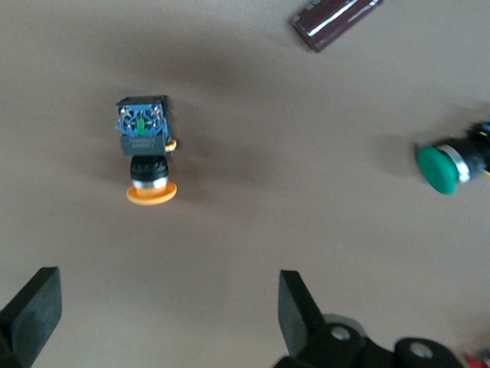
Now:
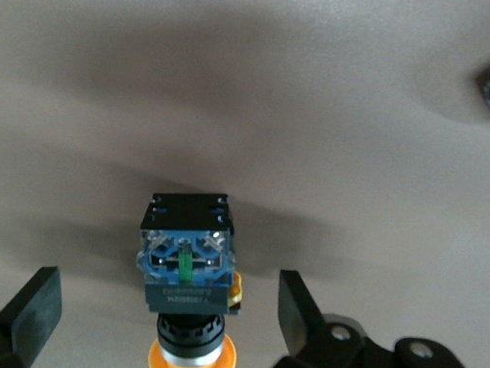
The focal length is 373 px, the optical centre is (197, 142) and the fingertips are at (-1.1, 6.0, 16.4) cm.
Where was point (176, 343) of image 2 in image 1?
[139, 173]
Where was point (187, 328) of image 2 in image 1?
[144, 164]
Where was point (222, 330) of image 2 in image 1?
[165, 169]
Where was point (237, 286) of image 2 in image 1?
[172, 143]
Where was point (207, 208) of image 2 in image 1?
[153, 98]
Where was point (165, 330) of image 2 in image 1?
[133, 168]
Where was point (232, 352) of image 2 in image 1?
[173, 188]
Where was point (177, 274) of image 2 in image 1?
[137, 131]
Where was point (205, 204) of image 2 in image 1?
[152, 97]
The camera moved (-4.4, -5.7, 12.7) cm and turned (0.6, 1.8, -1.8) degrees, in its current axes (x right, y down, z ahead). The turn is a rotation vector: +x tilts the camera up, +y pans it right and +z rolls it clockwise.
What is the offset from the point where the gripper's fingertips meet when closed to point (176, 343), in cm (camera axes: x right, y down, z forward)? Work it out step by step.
Same point in image 1: (139, 173)
Lens distortion: small
Without the rotation = (139, 173) rotated by (-0.6, -1.8, 1.8) degrees = (126, 175)
Parallax in y = 175 − 343 = -168 px
Pixels from centre = 175 − 142 = 33 px
Depth = (focal length × move down − pixels from centre × move ahead) / parallax = (373 × (-5.7) − 33 × 12.7) / (-168) = (-2126.1 − 419.1) / (-168) = -2545.2 / (-168) = 15.1 cm
Right of the camera = (x − centre x) × depth / focal length = (176 − 197) × 15.1 / 373 = -0.9 cm
Down from the camera = (y − centre y) × depth / focal length = (343 − 142) × 15.1 / 373 = 8.1 cm
Offset = (right, down, depth) − fingertips = (-0.9, 8.1, 15.1) − (-1.1, 6.0, 16.4) = (0.2, 2.1, -1.3) cm
If I closed now, would that point be between the fingertips? no
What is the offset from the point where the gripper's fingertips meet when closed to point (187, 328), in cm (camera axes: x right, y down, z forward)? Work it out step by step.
Same point in image 1: (144, 164)
Lens distortion: small
Without the rotation = (144, 164) rotated by (-0.6, -1.8, 1.8) degrees = (131, 166)
Parallax in y = 166 − 328 = -162 px
Pixels from centre = 166 − 142 = 24 px
Depth = (focal length × move down − pixels from centre × move ahead) / parallax = (373 × (-5.7) − 24 × 12.7) / (-162) = (-2126.1 − 304.8) / (-162) = -2430.9 / (-162) = 15.0 cm
Right of the camera = (x − centre x) × depth / focal length = (187 − 197) × 15.0 / 373 = -0.4 cm
Down from the camera = (y − centre y) × depth / focal length = (328 − 142) × 15.0 / 373 = 7.5 cm
Offset = (right, down, depth) − fingertips = (-0.4, 7.5, 15.0) − (-1.1, 6.0, 16.4) = (0.7, 1.5, -1.4) cm
If I closed now, would that point be between the fingertips? maybe
